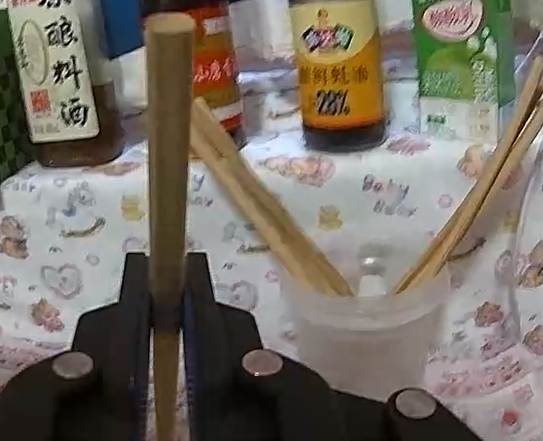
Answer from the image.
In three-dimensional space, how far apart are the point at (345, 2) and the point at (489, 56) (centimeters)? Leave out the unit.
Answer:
10.0
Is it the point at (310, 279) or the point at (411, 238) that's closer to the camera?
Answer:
point at (310, 279)
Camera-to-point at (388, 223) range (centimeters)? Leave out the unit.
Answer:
31.8
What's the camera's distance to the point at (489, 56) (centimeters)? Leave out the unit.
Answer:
28.5
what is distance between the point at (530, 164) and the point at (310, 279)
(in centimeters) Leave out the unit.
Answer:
16.8
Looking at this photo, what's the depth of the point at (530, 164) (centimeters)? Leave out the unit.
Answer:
30.1
